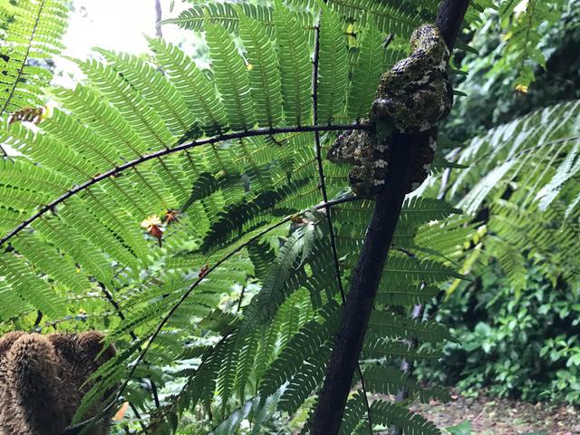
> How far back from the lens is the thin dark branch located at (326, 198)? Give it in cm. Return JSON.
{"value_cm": 71.8}
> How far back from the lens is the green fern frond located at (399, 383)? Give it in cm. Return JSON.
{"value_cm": 76.7}
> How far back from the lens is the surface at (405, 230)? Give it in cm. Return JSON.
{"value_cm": 73.7}
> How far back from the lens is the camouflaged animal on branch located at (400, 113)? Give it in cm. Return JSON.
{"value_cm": 62.4}
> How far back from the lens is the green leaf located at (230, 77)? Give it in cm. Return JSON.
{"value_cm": 65.6}
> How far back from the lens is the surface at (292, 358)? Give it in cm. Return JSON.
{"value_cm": 72.2}
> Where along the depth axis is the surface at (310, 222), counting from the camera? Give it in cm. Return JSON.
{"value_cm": 69.8}
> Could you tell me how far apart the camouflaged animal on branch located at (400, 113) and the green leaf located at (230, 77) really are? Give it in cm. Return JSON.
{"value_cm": 13.9}
